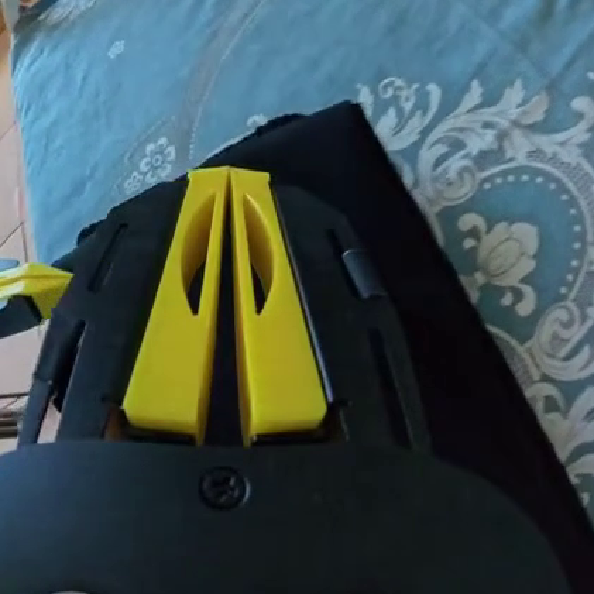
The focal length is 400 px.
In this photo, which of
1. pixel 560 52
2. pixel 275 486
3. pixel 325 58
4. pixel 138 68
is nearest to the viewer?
pixel 275 486

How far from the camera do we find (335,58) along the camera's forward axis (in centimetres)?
30.8

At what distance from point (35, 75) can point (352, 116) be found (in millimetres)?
574

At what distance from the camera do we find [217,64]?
1.164ft

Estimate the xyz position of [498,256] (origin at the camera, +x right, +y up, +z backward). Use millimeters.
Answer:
(138, 21, -257)

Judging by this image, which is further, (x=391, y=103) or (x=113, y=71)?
(x=113, y=71)

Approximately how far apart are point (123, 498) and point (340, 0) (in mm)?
405

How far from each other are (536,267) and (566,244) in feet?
0.085

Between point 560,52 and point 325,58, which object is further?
point 325,58

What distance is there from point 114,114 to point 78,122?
73 millimetres

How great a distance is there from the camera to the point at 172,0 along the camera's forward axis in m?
0.390

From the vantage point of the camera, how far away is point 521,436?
0.771 ft

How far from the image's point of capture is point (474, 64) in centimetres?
26.3

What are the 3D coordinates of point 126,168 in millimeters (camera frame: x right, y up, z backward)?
(-184, 134, -386)

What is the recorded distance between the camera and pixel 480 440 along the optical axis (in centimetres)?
24.1

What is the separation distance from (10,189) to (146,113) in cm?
183.5

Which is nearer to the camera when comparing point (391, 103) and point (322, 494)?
point (322, 494)

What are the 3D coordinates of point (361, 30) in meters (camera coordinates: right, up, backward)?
(0.067, 0.230, -0.299)

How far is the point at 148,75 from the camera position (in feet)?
1.276

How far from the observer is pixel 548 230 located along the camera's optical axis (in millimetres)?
245

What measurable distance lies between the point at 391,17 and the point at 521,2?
11.8 centimetres

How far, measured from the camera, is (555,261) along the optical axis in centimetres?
24.3

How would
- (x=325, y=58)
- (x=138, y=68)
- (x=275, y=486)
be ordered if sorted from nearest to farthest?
(x=275, y=486) < (x=325, y=58) < (x=138, y=68)
